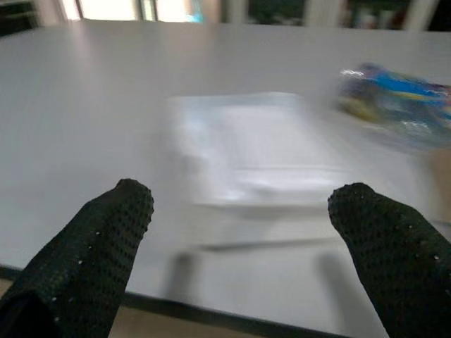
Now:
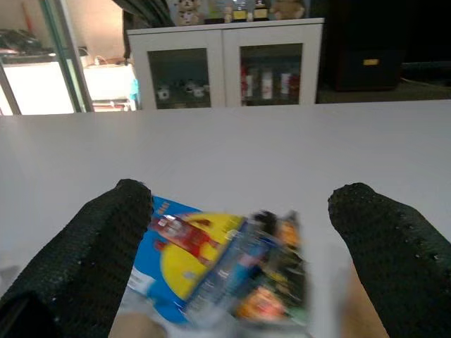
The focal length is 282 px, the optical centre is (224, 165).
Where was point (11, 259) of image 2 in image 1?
[313, 120]
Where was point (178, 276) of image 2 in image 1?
out of view
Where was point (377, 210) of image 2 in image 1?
on the gripper
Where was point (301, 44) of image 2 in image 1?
out of view
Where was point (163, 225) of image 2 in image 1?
out of view
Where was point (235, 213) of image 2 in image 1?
out of view
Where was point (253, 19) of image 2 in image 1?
out of view
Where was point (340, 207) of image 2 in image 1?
on the gripper
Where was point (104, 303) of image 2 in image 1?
on the gripper
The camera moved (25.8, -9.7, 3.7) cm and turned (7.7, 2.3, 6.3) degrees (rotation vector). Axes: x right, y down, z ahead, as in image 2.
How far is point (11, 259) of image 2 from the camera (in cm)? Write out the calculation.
In image 1: (313, 120)
Lens distortion: small
Corrected for the turn = (313, 120) rotated by (-7.7, -2.3, -6.3) degrees = (296, 150)
Disparity in x = 296 - 11 = 285 px
Pixels from centre = 296 - 224 = 72 px
Depth = (focal length * move right - pixels from centre * move ahead) / disparity = (282 * 25.8 - 72 * 3.7) / 285 = (7275.6 - 266.4) / 285 = 7009.2 / 285 = 24.6 cm
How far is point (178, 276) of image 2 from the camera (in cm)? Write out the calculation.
In image 1: out of view, so can't triangulate
Depth ≈ 20.1 cm
